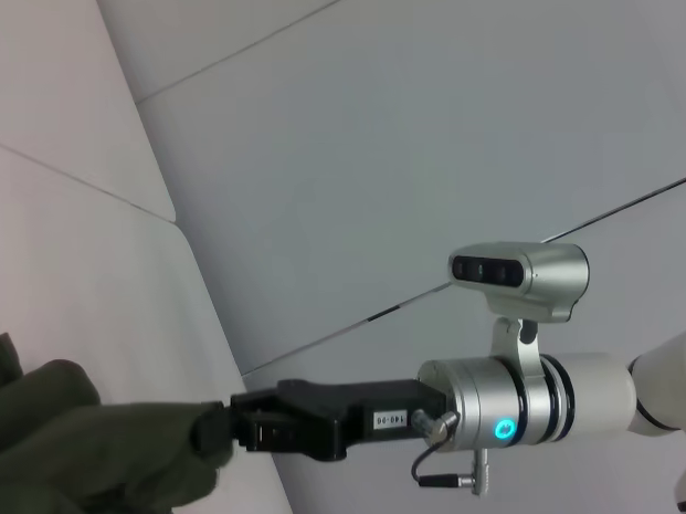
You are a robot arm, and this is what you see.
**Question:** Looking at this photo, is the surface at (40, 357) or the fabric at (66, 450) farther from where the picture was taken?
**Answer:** surface at (40, 357)

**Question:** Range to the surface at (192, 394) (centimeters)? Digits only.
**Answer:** 61.9

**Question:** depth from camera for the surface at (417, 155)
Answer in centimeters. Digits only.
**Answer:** 77.0

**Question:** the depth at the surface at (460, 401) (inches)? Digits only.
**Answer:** 16.7

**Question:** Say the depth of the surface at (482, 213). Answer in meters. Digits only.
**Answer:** 0.755

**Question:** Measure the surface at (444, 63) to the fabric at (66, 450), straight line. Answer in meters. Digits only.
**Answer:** 0.598

